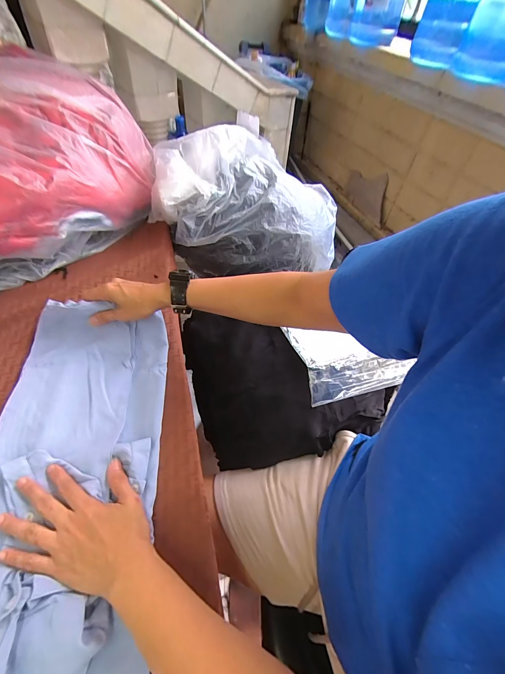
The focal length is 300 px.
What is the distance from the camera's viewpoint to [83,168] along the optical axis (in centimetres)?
53.3

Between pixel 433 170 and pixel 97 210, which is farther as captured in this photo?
pixel 433 170

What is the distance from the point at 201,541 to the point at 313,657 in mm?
247

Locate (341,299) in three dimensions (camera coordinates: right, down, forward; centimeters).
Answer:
(9.2, -3.9, 30.8)

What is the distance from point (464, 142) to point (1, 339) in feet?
6.04

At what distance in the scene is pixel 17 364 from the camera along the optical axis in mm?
486

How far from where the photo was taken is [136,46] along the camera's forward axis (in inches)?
27.32

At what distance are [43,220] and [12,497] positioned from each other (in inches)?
16.36

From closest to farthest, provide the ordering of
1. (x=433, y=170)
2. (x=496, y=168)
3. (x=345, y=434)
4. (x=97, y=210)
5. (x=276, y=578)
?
1. (x=276, y=578)
2. (x=345, y=434)
3. (x=97, y=210)
4. (x=496, y=168)
5. (x=433, y=170)

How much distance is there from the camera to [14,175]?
45.6 cm

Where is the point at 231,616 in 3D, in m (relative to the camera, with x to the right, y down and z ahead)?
(-0.056, 0.737, 0.779)

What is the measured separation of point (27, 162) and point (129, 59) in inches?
19.24

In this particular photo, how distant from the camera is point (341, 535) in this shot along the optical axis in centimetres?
35.0

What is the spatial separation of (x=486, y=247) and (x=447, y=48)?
5.435 ft

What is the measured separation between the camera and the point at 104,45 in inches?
27.37

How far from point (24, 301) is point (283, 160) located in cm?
93.7

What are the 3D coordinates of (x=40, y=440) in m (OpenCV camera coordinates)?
(-0.285, 0.139, 0.396)

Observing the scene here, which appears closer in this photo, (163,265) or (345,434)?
(345,434)

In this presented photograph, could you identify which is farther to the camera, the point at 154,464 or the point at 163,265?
the point at 163,265

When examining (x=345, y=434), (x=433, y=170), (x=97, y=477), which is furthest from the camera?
(x=433, y=170)

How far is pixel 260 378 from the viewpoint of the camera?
519 millimetres

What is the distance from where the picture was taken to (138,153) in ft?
2.24

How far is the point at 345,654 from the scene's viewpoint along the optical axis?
12.58 inches
